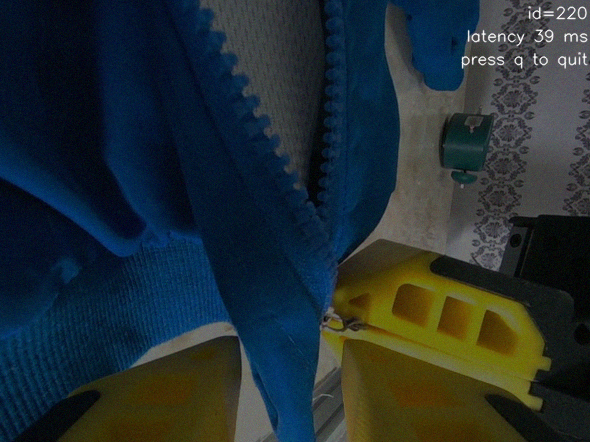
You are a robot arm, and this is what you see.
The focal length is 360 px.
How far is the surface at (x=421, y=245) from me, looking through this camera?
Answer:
about 0.507 m
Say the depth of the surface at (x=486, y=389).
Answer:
about 0.066 m
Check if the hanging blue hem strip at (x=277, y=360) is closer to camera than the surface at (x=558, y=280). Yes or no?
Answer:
yes
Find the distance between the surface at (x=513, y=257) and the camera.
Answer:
about 0.150 m
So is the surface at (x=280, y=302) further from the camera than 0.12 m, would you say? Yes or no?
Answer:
no
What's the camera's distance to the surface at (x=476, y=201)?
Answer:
about 0.688 m
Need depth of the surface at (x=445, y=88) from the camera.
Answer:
about 0.394 m
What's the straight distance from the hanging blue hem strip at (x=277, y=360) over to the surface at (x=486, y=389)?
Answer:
about 0.046 m
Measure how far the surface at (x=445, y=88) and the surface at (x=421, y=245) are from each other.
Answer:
about 0.211 m
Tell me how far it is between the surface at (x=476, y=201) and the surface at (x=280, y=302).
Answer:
about 0.705 m
